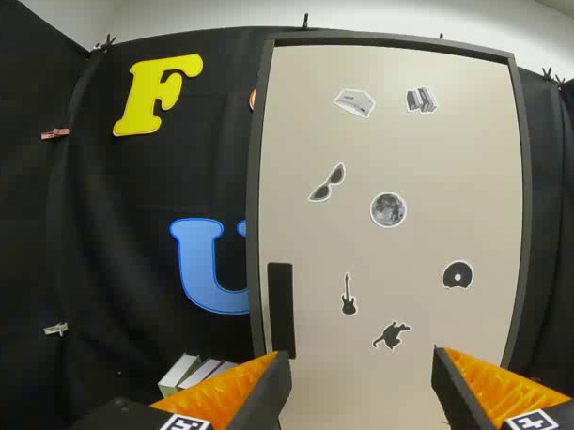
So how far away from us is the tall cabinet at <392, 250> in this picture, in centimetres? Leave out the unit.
35.1
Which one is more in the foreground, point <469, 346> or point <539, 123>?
point <469, 346>
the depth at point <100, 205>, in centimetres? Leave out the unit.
88.4
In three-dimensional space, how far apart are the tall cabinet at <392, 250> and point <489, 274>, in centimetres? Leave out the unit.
13.9
